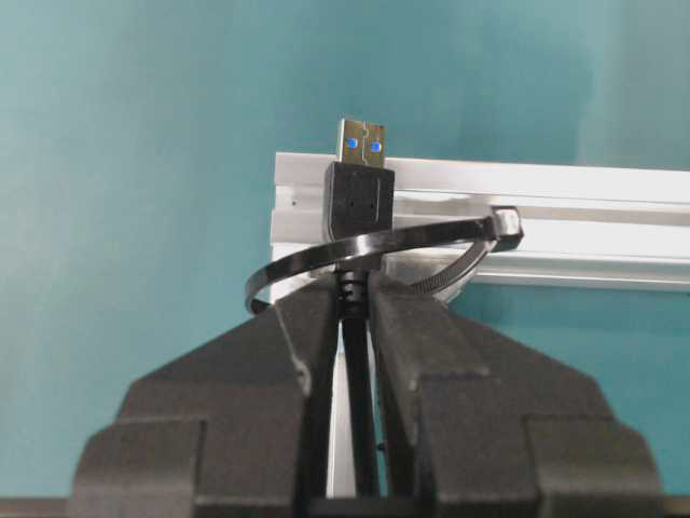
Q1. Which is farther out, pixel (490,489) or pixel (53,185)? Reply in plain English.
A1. Of pixel (490,489) and pixel (53,185), the camera is farther from pixel (53,185).

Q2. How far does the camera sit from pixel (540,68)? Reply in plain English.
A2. Pixel (540,68) is at a depth of 24.4 centimeters.

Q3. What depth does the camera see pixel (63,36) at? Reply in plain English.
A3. As far as I can tell, pixel (63,36) is 24.1 centimeters from the camera.

